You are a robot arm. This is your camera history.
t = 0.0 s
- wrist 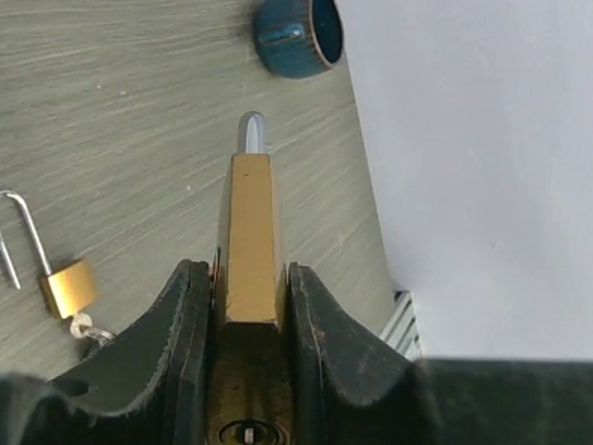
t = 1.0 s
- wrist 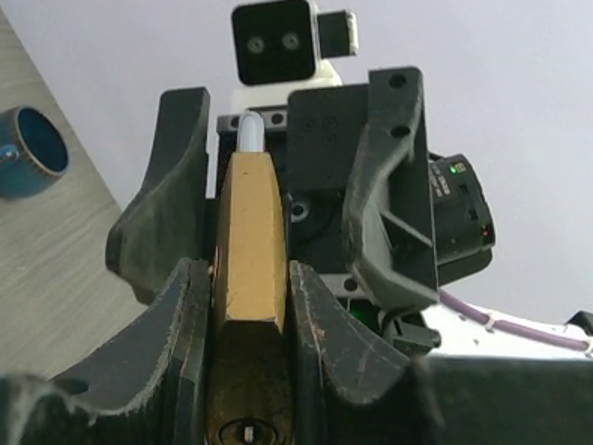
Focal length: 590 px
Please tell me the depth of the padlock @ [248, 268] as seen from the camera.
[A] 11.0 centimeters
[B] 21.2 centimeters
A
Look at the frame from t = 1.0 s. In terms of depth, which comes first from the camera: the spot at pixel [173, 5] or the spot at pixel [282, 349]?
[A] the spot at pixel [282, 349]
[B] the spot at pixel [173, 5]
A
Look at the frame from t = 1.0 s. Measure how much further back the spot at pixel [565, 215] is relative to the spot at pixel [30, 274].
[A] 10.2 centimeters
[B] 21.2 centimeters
B
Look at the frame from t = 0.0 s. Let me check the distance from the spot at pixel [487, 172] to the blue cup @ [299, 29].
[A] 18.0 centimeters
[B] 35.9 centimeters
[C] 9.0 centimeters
B
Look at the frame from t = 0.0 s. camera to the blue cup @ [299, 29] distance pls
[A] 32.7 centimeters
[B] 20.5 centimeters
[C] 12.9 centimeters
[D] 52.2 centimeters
D
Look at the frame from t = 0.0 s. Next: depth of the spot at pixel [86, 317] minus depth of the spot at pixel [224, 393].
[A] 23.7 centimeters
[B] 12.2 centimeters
A
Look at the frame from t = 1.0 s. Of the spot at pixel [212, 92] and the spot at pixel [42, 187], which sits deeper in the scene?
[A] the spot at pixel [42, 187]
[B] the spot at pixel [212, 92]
B
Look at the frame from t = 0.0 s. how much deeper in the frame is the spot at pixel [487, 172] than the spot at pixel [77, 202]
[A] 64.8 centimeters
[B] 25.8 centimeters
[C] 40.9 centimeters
C
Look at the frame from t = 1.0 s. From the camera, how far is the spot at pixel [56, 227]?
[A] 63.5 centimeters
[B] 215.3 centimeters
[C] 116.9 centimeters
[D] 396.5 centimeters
A
